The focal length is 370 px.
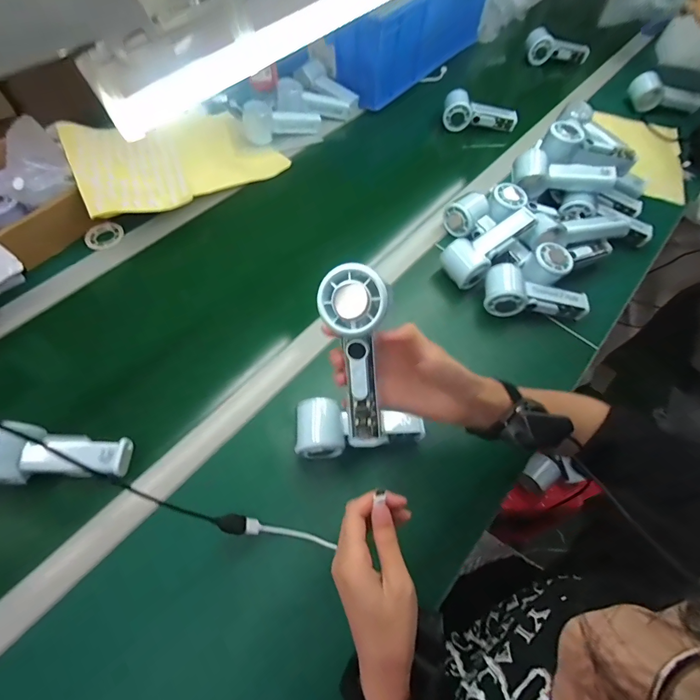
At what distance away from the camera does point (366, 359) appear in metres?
0.311

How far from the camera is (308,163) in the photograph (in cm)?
119.3

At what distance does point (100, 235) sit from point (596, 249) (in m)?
0.811

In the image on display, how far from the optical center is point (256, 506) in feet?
1.443

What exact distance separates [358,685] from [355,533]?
0.121m

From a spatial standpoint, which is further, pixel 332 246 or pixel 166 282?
pixel 332 246

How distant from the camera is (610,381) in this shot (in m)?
1.304

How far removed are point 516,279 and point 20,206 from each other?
2.460 ft

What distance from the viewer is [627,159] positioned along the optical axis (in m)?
0.644

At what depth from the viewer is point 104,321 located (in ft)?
2.415

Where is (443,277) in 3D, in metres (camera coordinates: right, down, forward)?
(0.157, -0.121, 0.616)

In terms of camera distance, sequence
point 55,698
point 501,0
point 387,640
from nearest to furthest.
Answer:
point 387,640 < point 55,698 < point 501,0

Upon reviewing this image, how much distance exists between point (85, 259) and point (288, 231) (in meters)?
0.814

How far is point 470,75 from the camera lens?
126.9 cm

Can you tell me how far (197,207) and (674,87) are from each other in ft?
3.469

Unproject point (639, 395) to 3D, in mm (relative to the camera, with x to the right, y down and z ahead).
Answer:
(1021, 160, 1304)

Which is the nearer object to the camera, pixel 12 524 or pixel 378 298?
pixel 378 298

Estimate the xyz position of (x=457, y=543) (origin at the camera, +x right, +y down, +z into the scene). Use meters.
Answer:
(0.125, 0.225, 0.429)

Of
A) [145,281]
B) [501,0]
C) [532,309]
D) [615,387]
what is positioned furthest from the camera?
[615,387]

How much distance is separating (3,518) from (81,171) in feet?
2.594

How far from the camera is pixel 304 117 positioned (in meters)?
0.742

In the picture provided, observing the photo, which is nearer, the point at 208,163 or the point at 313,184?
the point at 208,163

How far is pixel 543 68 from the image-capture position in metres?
1.013
